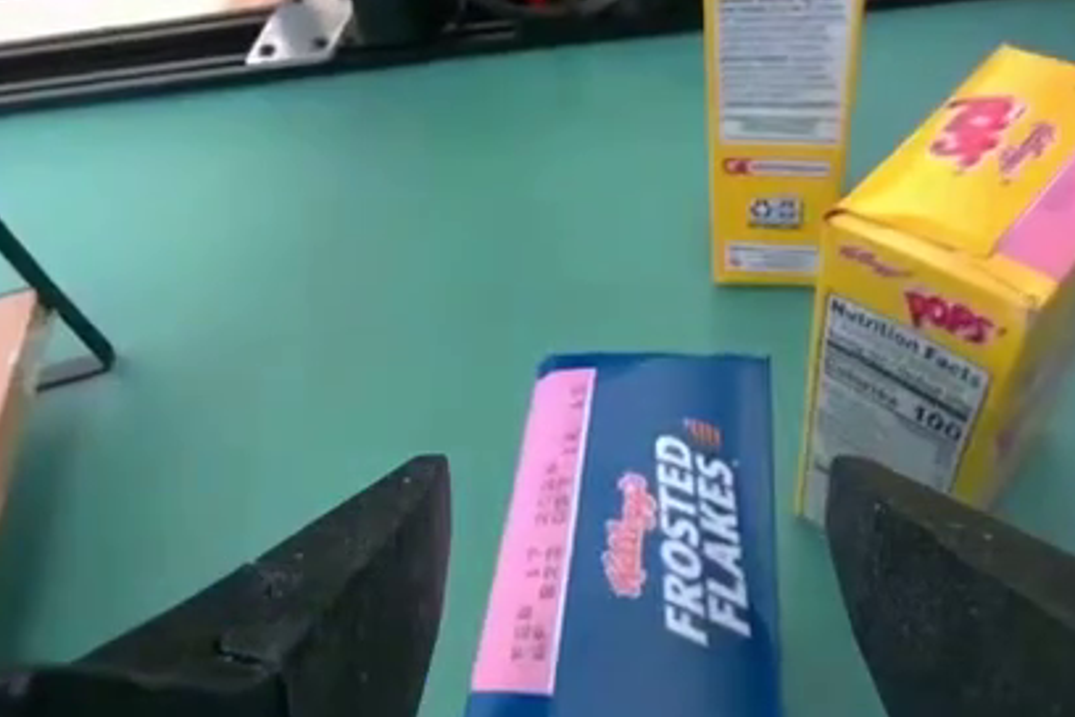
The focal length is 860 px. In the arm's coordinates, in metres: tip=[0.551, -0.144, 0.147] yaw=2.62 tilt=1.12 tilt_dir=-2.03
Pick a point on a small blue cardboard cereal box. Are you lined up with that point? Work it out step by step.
Small blue cardboard cereal box: pixel (623, 702)
Going straight down, the gripper lands at: (652, 557)
Error right in the picture: about -0.005 m
Error up in the picture: about -0.019 m
Picture right, in the arm's axes = (cos(yaw), sin(yaw)) = (cos(2.62), sin(2.62)) = (-0.867, 0.498)
Picture up, in the arm's axes = (-sin(yaw), cos(yaw)) = (-0.498, -0.867)
Move = error right * picture right + error up * picture up = -0.005 * (-0.867, 0.498) + (-0.019) * (-0.498, -0.867) = (0.014, 0.014) m
Goal = tip + move = (0.551, -0.144) + (0.014, 0.014) = (0.565, -0.130) m
Length of the move = sqrt(0.014^2 + 0.014^2) = 0.01980 m
Lined up (within 0.02 m)? 0.01980 < 0.02, so yes
